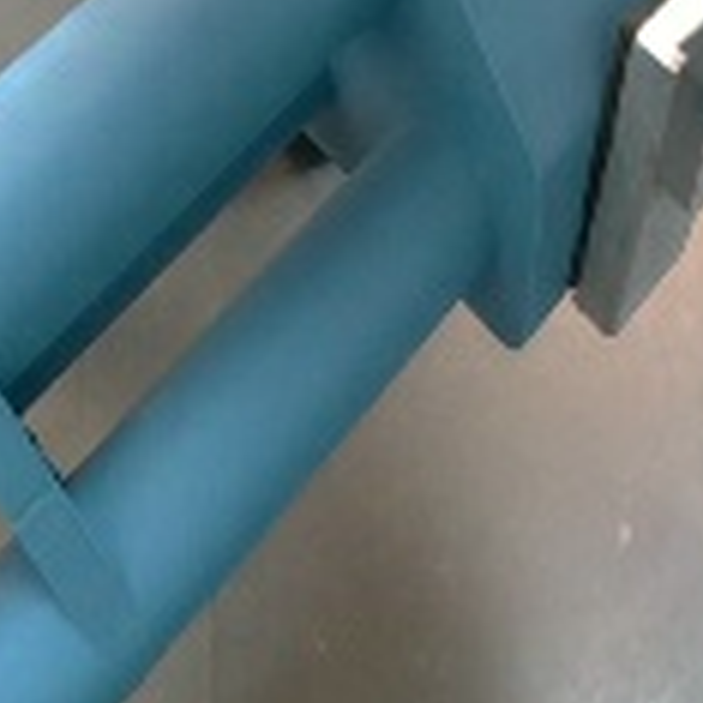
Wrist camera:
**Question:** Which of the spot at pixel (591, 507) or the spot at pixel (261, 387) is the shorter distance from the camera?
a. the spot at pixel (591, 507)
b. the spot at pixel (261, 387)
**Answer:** b

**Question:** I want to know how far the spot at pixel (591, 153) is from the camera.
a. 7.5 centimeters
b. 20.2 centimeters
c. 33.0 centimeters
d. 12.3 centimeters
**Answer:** d

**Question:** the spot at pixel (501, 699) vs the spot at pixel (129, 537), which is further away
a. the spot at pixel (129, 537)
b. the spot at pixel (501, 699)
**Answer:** b

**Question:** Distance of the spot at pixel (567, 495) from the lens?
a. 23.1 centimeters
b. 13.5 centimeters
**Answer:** a

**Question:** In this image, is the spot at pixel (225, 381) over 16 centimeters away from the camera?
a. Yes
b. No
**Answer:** b

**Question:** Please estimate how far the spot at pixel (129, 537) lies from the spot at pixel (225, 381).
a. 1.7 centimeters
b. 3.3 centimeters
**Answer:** a

